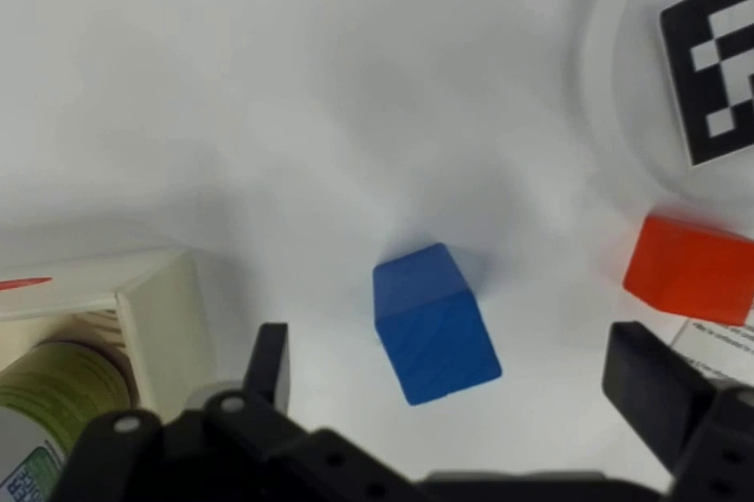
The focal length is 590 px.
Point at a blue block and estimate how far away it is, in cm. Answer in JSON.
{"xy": [436, 343], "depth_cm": 17.6}
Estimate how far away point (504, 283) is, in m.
0.231
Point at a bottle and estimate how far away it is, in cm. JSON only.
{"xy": [2, 448], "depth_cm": 17.5}
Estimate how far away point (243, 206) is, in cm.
22.9
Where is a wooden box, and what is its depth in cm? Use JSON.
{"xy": [167, 335], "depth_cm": 20.6}
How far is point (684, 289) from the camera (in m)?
0.195
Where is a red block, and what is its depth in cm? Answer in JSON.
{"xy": [697, 269], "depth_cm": 19.3}
